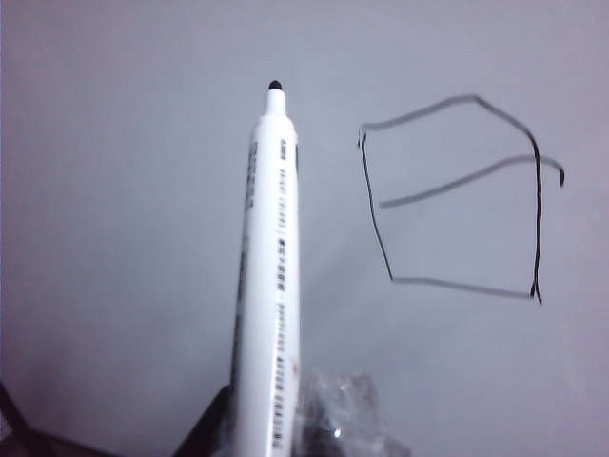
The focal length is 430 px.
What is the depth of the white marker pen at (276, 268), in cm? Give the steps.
Physical size ≈ 1.4 cm
Edge pixels: (240, 268), (298, 269)
Size in pixels = √((298 - 240)² + (269 - 268)²) = 58 px
Depth = focal length × physical size / size in pixels = 430 × 1.4 / 58 = 10.4 cm
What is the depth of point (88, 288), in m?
0.588
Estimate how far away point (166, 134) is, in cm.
41.2
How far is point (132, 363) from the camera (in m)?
0.629
